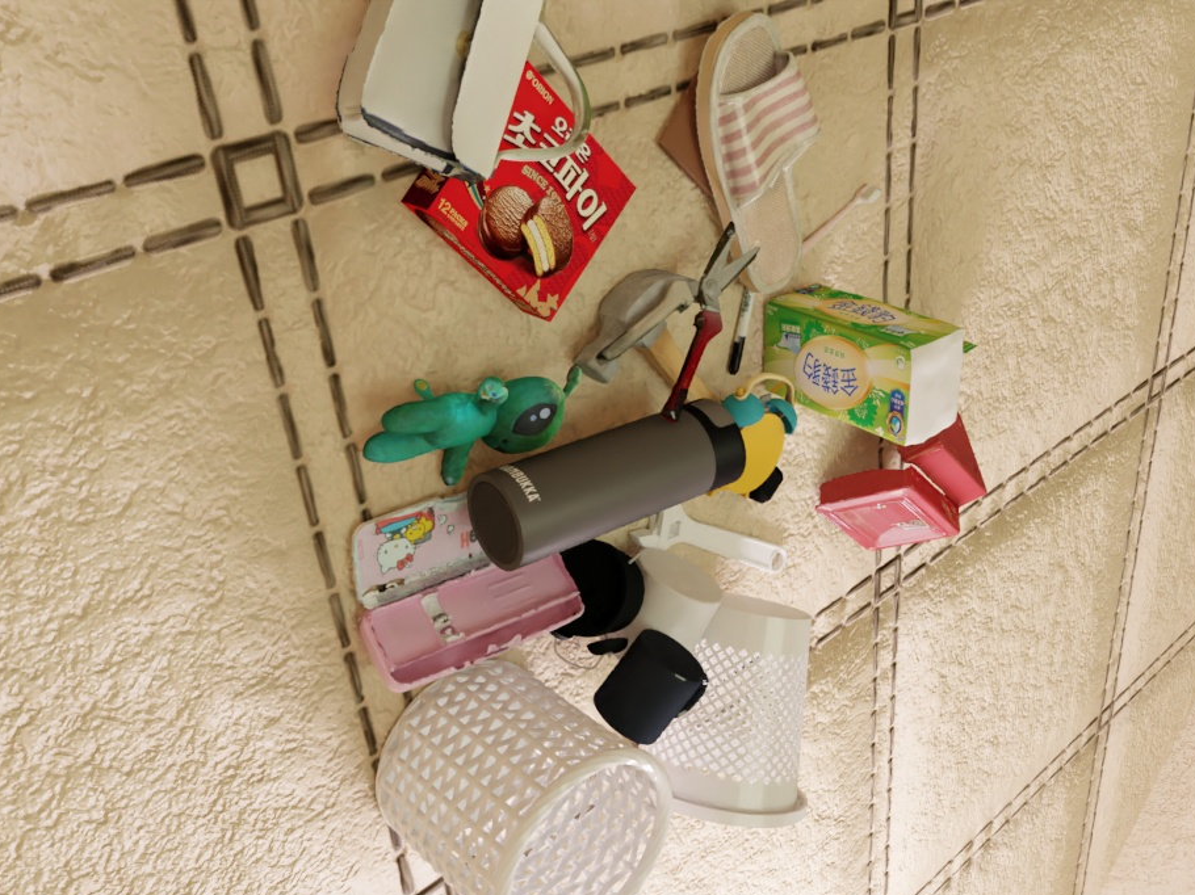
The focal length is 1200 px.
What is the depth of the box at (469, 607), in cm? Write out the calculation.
Edge pixels: (363, 641), (562, 558)
Actual size ≈ 18.2 cm
Size in the image = sqrt((562 - 363)^2 + (641 - 558)^2) = 216 px
Depth = focal length * actual size / size in the image = 1200 * 18.2 / 216 = 101.1 cm
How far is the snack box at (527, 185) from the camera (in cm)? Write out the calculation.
Edge pixels: (416, 175), (562, 306)
Actual size ≈ 15.1 cm
Size in the image = sqrt((562 - 416)^2 + (306 - 175)^2) = 196 px
Depth = focal length * actual size / size in the image = 1200 * 15.1 / 196 = 92.4 cm
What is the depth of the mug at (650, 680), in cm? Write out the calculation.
Edge pixels: (684, 647), (615, 730)
Actual size ≈ 9.9 cm
Size in the image = sqrt((684 - 615)^2 + (730 - 647)^2) = 108 px
Depth = focal length * actual size / size in the image = 1200 * 9.9 / 108 = 110.0 cm
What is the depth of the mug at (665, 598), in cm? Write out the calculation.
Edge pixels: (664, 550), (629, 644)
Actual size ≈ 9.6 cm
Size in the image = sqrt((664 - 629)^2 + (644 - 550)^2) = 100 px
Depth = focal length * actual size / size in the image = 1200 * 9.6 / 100 = 115.2 cm
